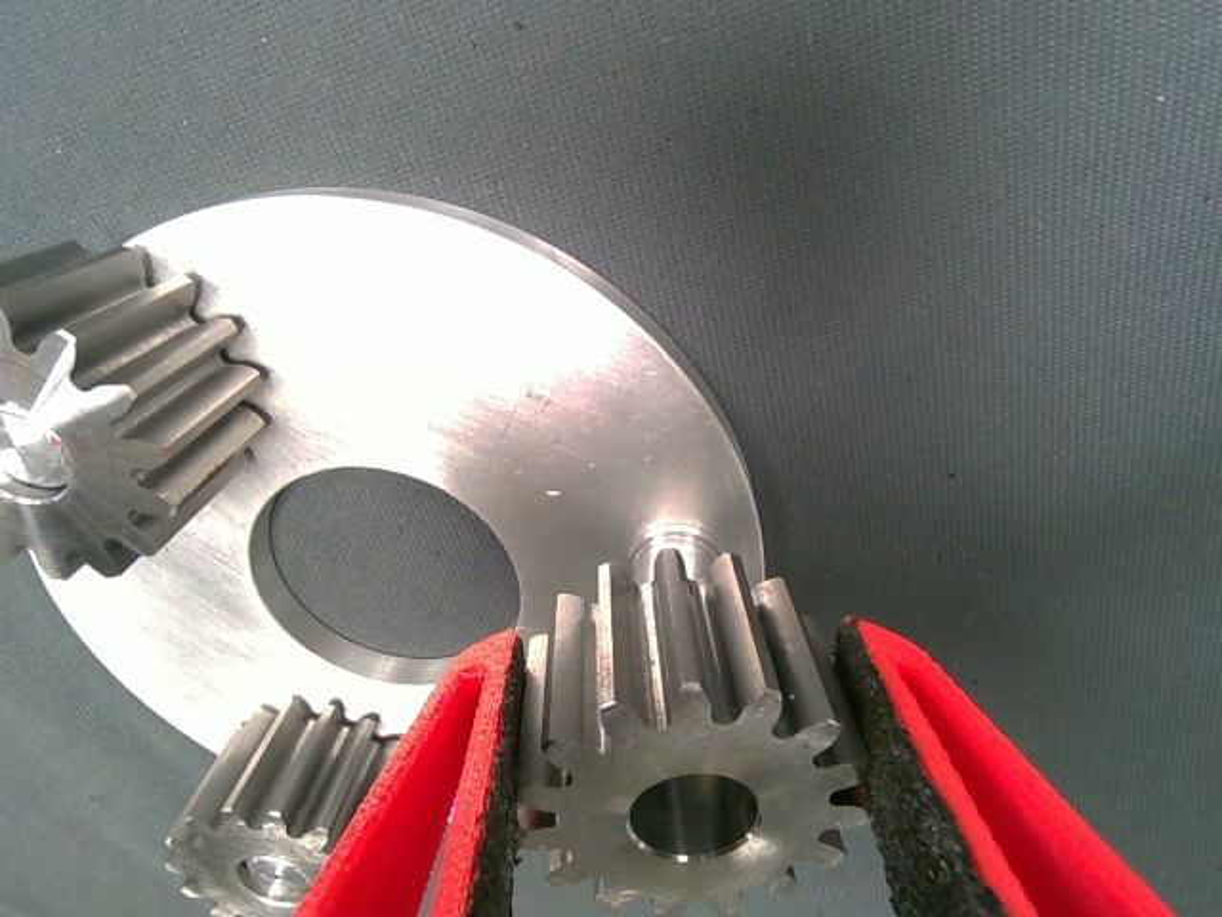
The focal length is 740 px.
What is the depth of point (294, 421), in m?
0.12
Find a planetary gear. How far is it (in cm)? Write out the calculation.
Pixel: (680, 721)
Opposite edges: (521, 788), (821, 687)
Size in the image = sqrt((821 - 521)^2 + (788 - 687)^2) = 317 px
Real size ≈ 3.5 cm
Distance from the camera = focal length * real size / size in the image = 740 * 3.5 / 317 = 8.2 cm
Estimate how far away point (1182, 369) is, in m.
0.11
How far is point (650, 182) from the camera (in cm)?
10.4
